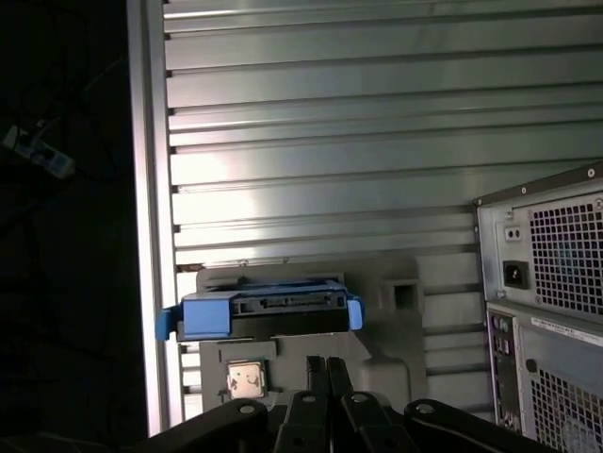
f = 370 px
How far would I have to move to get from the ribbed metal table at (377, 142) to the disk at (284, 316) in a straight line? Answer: ~233 mm.
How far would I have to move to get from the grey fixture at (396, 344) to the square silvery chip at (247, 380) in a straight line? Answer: ~147 mm.
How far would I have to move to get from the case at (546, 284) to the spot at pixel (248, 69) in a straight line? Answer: ~337 mm.
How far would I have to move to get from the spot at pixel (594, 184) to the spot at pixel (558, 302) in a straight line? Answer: ~99 mm.
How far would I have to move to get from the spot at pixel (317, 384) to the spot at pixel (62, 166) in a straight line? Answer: ~1349 mm.
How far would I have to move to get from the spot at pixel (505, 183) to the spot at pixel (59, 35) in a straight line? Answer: ~1452 mm.
